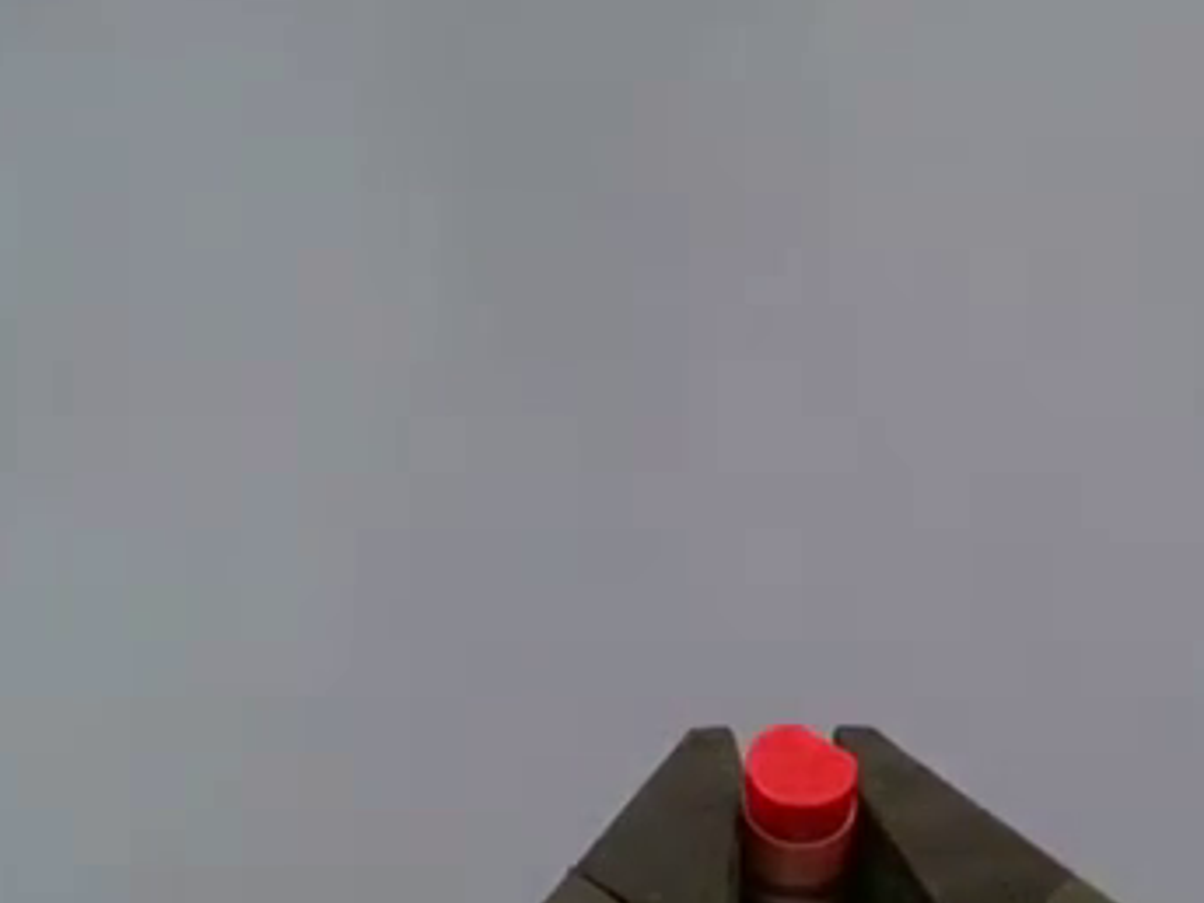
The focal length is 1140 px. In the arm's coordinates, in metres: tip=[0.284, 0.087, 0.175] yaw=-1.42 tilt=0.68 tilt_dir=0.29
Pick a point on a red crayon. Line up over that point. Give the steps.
Red crayon: at (792, 799)
Going straight down, the gripper lands at: (805, 892)
Gap right in the image ≈ 0.000 m
Gap up in the image ≈ -0.004 m
Image right, in the arm's axes = (cos(yaw), sin(yaw)) = (cos(-1.42), sin(-1.42)) = (0.150, -0.989)
Image up, in the arm's axes = (-sin(yaw), cos(yaw)) = (0.989, 0.150)
Move = gap right × image right + gap up × image up = 0.000 × (0.150, -0.989) + (-0.004) × (0.989, 0.150) = (-0.004, -0.001) m
New position = tip + move = (0.284, 0.087) + (-0.004, -0.001) = (0.280, 0.086) m
Length of the move = √((-0.004)² + (-0.001)²) = 0.004 m
Lined up before moving (within 0.02 m)? 0.004 < 0.02, so yes
